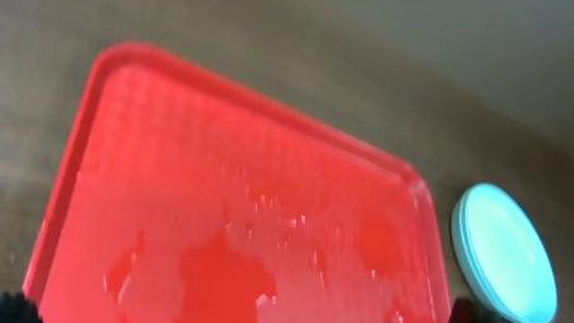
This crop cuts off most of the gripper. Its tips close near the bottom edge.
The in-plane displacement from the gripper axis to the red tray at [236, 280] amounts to 0.005 m to the left and 0.146 m down.
